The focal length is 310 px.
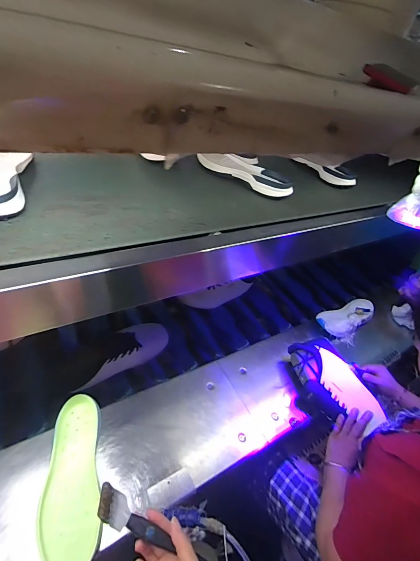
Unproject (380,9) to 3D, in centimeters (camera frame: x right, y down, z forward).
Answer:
(47.5, -75.5, 78.1)

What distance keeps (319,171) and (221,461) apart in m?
0.89

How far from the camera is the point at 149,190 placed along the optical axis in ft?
2.60

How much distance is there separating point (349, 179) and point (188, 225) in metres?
0.63

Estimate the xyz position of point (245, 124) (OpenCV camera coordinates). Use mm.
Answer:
(35, -154, 290)

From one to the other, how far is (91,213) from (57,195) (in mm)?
119

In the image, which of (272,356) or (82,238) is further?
(272,356)

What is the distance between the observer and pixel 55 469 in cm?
62.0

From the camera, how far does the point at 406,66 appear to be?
778 millimetres

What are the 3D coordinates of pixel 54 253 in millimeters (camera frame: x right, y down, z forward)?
(-239, -44, 474)

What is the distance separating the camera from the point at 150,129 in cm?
24.6

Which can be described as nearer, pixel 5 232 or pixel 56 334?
pixel 5 232

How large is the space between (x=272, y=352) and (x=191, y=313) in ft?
1.06

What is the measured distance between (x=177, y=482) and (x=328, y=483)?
0.34 m

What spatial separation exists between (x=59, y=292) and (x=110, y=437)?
1.317 ft

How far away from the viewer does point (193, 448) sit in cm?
74.3

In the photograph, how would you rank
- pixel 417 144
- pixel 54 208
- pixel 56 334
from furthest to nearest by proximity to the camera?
pixel 56 334, pixel 54 208, pixel 417 144

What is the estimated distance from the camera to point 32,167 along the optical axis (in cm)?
68.0

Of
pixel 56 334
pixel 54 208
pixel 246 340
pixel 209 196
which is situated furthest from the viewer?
pixel 246 340

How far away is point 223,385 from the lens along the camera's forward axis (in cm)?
86.1

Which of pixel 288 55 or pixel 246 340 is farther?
pixel 246 340

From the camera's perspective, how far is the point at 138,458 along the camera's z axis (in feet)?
2.28

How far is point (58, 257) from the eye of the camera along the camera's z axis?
0.47 metres
